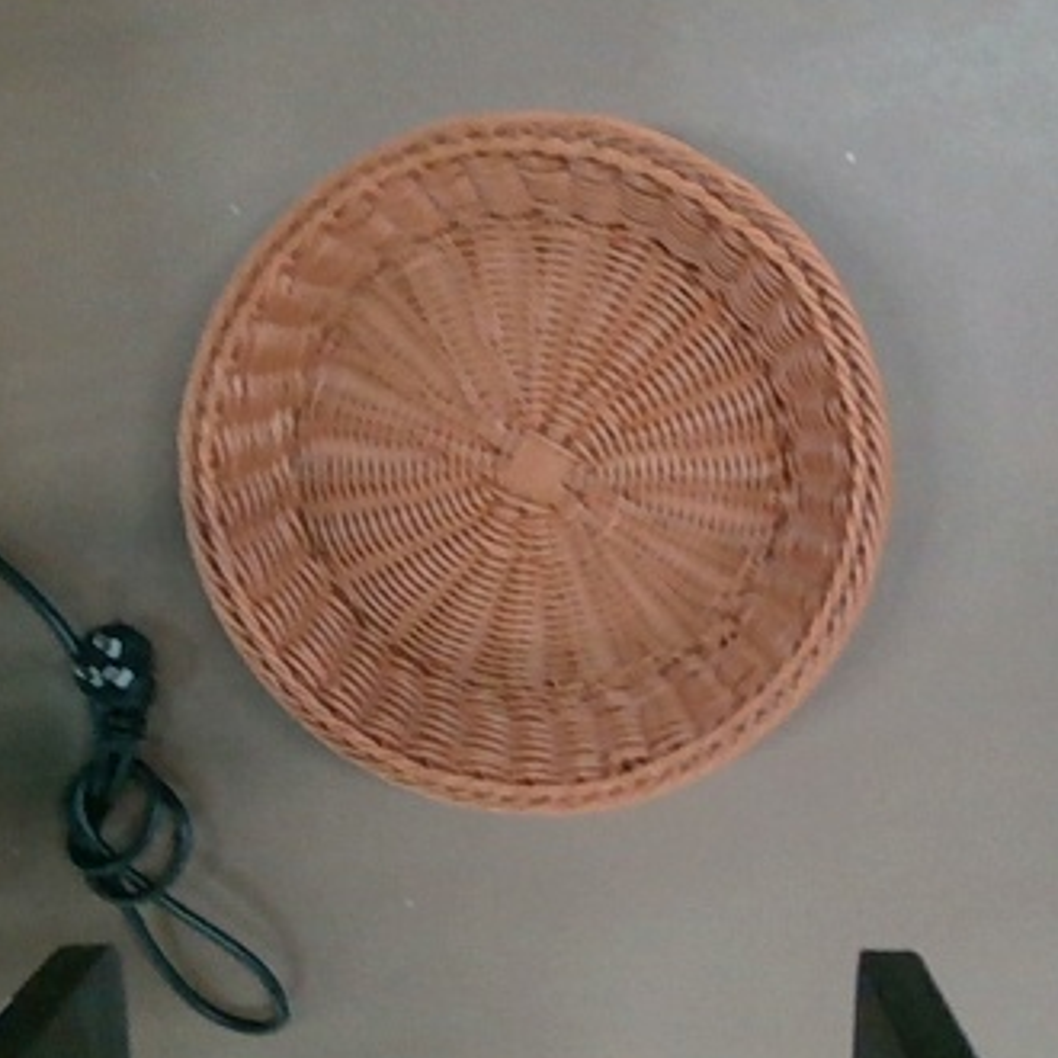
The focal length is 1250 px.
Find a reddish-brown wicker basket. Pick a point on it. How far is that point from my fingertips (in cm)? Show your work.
Where the fingertips would meet: pixel (499, 970), depth ≈ 16.3 cm
Reddish-brown wicker basket: pixel (537, 434), depth ≈ 54.7 cm
Ahead = object depth − fingertip depth = 54.7 − 16.3 = 38.4 cm
Right of the fingertips ≈ -1.2 cm
Down from the fingertips ≈ -11.3 cm
Distance = √(ahead² + right² + down²) = √(38.4² + (-1.2)² + (-11.3)²) = 40.0 cm
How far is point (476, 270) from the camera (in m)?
0.532
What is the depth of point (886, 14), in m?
0.518
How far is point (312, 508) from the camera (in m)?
0.560
